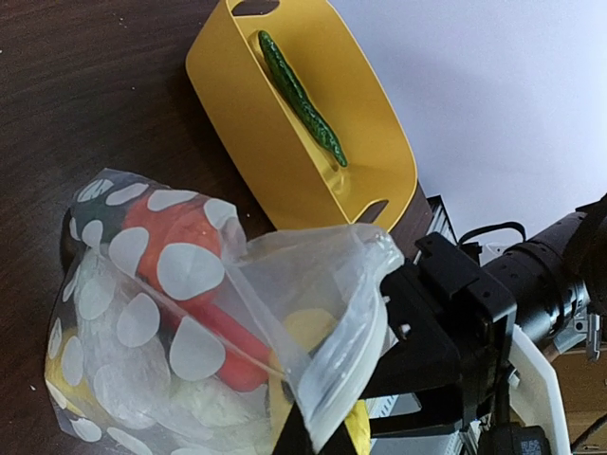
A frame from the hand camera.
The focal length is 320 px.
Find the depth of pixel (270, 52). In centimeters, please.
38.3cm, roughly.
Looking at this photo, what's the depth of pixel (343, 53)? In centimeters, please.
It's about 39.5cm away.
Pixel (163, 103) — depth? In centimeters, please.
About 29.6cm.
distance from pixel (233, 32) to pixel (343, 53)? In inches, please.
Approximately 8.2in.
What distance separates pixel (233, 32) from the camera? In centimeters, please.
Looks like 23.8cm.
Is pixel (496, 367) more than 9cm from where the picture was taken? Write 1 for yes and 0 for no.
1
